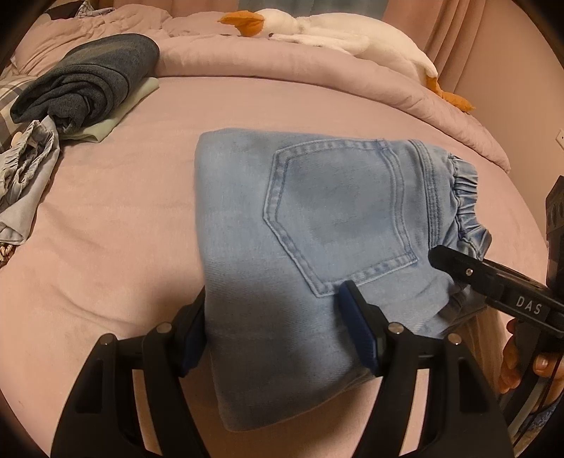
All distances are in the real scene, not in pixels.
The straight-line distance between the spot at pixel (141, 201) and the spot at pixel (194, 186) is 44 mm.
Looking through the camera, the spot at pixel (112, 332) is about 84 mm away.
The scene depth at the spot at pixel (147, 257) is 115 mm.
